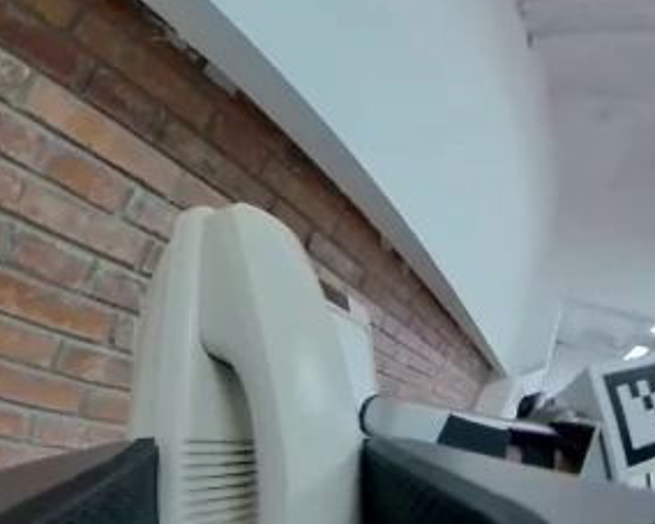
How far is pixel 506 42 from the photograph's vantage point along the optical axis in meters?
1.201

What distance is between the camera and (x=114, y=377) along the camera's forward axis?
1.475 ft

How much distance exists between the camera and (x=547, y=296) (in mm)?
2534

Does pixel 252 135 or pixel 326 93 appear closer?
pixel 326 93

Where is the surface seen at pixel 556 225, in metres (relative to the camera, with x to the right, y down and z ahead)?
(1.772, -0.284, 2.536)

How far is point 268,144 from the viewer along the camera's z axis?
0.608 meters

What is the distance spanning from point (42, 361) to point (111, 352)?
0.102m

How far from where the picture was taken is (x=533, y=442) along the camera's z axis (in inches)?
6.27

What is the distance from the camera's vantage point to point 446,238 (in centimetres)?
93.9

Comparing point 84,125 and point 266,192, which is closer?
point 84,125

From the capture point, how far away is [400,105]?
661 mm

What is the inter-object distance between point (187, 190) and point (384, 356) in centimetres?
83.3

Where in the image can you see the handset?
(227, 465)

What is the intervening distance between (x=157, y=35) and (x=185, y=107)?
11.5cm

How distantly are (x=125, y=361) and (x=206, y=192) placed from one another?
0.297 meters

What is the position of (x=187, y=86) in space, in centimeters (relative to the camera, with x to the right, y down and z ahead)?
(-20.4, -27.1, 47.2)

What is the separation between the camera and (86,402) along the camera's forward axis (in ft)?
1.372

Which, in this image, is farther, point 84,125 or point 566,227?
point 566,227
